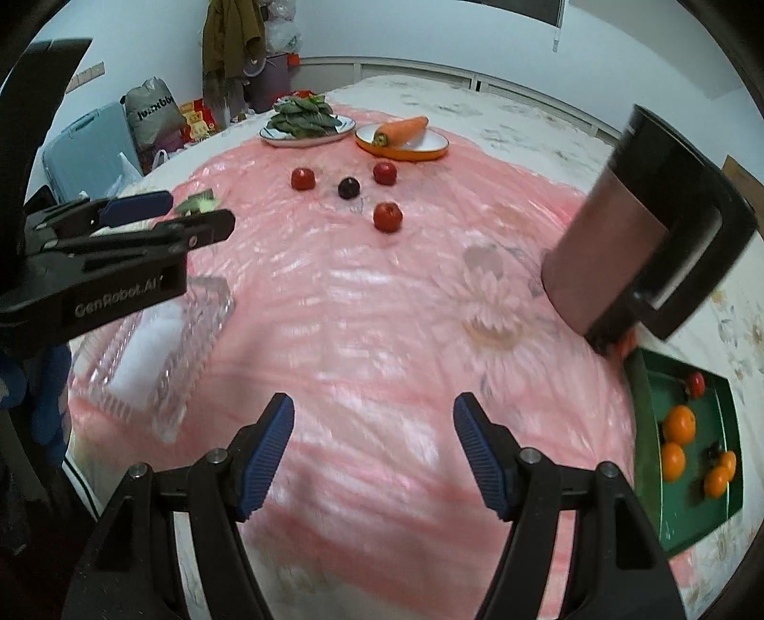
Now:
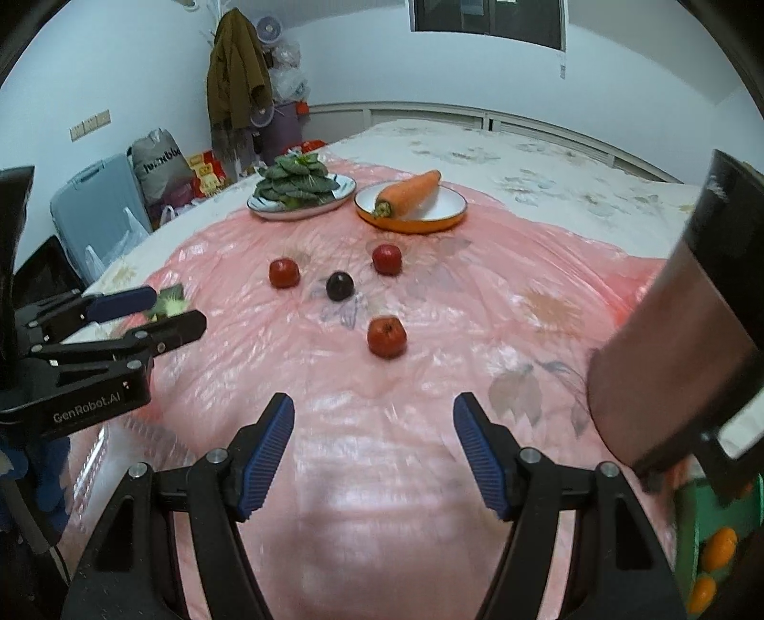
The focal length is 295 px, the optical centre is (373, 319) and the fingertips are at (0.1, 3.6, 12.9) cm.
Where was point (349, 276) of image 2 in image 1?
[356, 181]
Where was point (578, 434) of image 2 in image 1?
[534, 296]
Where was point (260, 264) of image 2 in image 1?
[281, 174]
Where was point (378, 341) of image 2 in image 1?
[382, 217]
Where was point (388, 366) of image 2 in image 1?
[389, 236]
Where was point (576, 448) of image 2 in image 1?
[532, 303]
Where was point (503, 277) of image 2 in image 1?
[475, 193]
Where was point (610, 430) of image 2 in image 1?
[560, 300]
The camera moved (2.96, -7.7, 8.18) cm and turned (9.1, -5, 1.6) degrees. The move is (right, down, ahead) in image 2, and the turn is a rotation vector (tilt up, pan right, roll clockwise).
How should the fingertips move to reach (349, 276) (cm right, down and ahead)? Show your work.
Match in image 1: (356, 181)
Lens distortion: too large to triangulate
Depth ≈ 28.6 cm
Right of the camera = (x - centre x) × depth / focal length = (349 - 373) × 28.6 / 295 = -2.3 cm
Down from the camera = (y - centre y) × depth / focal length = (276 - 319) × 28.6 / 295 = -4.2 cm
From the fingertips = (right, down, depth) - fingertips = (-2.3, -4.2, 28.6) - (0.1, 3.6, 12.9) = (-2.4, -7.8, 15.7) cm
Would closing now pinch that exact spot? no
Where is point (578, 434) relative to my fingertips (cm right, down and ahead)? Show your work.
Match in image 1: (534, 296)
Lens distortion: too large to triangulate
Depth ≈ 17.6 cm
Right of the camera ≈ 16.1 cm
Down from the camera ≈ 9.0 cm
From the fingertips = (right, down, depth) - fingertips = (16.1, 9.0, 17.6) - (0.1, 3.6, 12.9) = (16.0, 5.4, 4.7) cm
Would closing now pinch that exact spot? no
